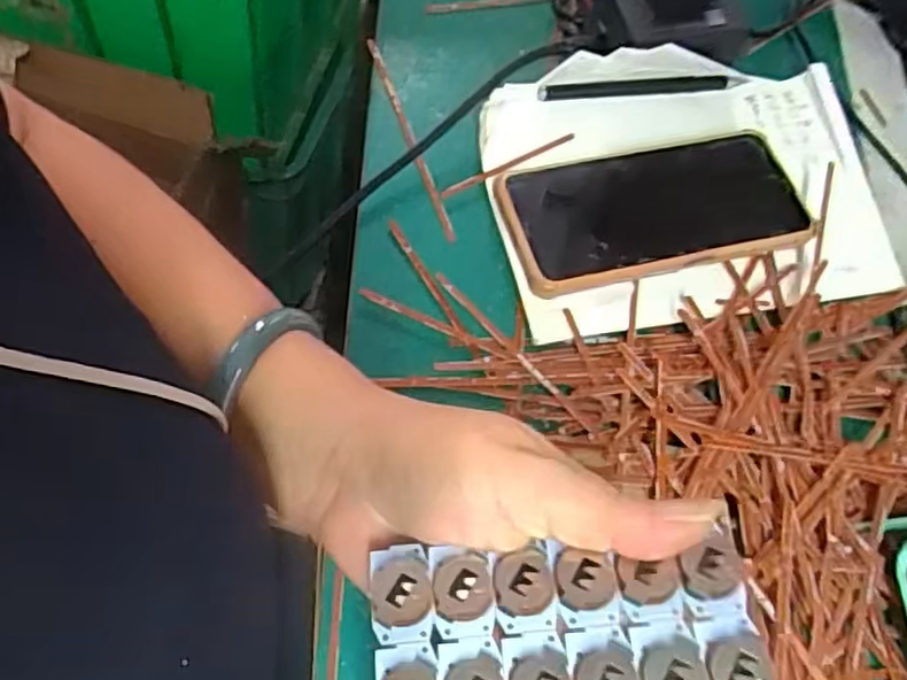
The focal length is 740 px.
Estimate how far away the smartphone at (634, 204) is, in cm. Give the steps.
Edges: (512, 245), (792, 183)
Physical size across the view ≈ 15.4 cm
Apparent size = √((792 - 512)² + (245 - 183)²) = 287 px
Distance from the camera = focal length · physical size / apparent size = 740 · 15.4 / 287 = 39.7 cm
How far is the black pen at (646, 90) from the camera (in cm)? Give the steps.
Edges: (543, 93), (728, 82)
Physical size across the view ≈ 10.9 cm
Apparent size = √((728 - 543)² + (93 - 82)²) = 185 px
Distance from the camera = focal length · physical size / apparent size = 740 · 10.9 / 185 = 43.6 cm
